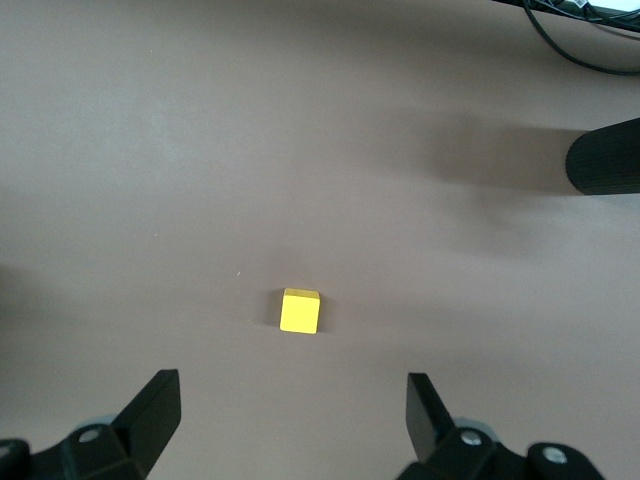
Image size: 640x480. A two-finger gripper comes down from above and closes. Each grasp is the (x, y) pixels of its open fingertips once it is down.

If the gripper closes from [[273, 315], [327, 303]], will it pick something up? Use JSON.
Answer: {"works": true}

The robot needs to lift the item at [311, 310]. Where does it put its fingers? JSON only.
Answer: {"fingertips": [[275, 305], [324, 311]]}

